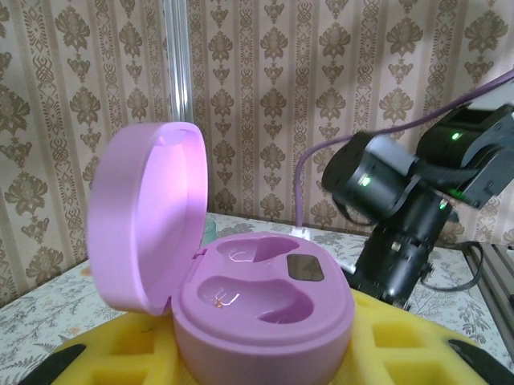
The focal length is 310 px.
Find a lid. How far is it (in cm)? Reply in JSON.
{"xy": [147, 212], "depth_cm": 7.3}
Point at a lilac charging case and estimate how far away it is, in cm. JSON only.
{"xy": [259, 302], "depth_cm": 6.9}
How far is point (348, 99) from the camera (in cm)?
70.9
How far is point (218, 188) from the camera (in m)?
0.90
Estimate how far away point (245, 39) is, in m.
0.76
